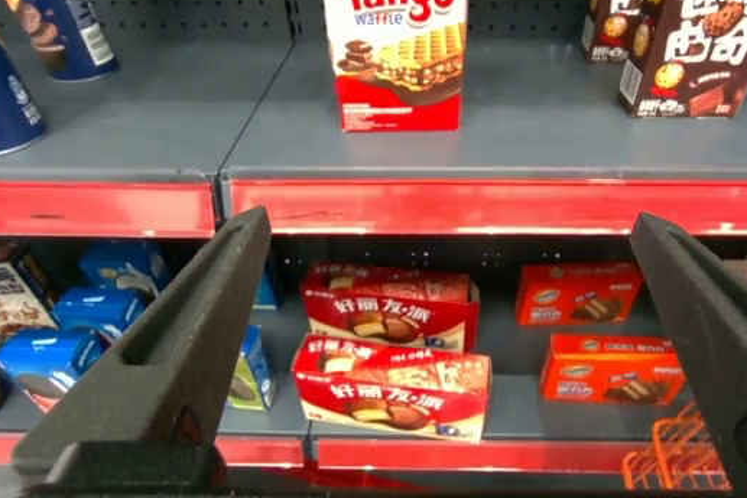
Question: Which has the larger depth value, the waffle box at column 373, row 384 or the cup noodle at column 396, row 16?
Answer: the waffle box

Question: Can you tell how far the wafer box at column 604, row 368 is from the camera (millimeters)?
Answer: 588 mm

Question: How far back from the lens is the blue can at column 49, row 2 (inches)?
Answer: 16.6 in

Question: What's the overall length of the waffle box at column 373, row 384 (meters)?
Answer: 0.229 m

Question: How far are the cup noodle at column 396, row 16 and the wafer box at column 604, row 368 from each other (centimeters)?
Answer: 48.0 cm

